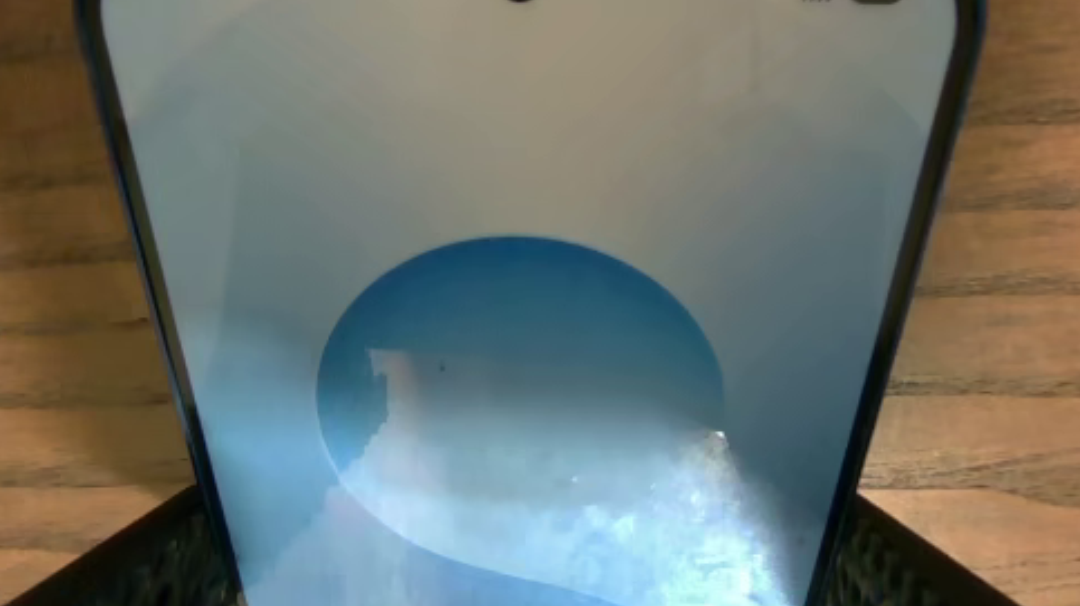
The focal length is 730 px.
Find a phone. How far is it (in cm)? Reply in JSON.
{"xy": [533, 144], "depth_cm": 6.5}
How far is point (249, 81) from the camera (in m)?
0.06
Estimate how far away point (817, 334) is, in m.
0.07
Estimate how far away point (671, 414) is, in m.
0.08
